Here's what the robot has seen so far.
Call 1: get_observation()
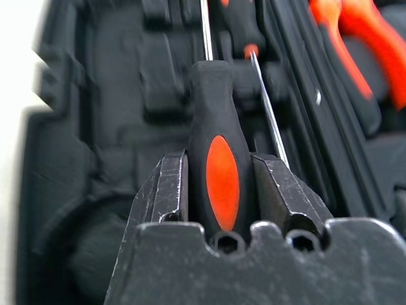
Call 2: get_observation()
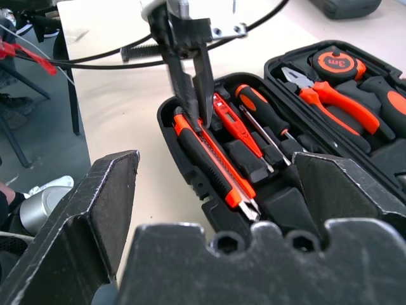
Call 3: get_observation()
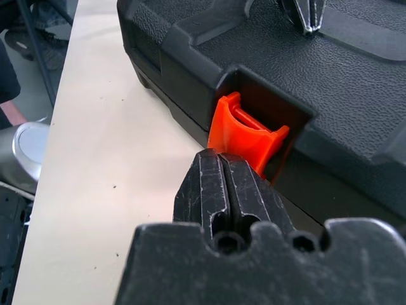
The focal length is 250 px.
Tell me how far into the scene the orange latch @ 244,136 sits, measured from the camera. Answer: 0.094 meters.
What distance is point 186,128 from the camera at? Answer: 0.151 meters.
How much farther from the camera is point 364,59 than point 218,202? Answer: 0.035 meters.
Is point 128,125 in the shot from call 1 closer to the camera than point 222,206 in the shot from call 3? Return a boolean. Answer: False
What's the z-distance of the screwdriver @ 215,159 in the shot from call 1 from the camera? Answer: 0.083 meters.
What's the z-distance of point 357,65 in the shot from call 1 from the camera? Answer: 0.150 meters.
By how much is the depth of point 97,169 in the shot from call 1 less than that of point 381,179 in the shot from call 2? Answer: 0.100 meters.
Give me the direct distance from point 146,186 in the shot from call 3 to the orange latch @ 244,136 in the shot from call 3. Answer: 0.076 meters.
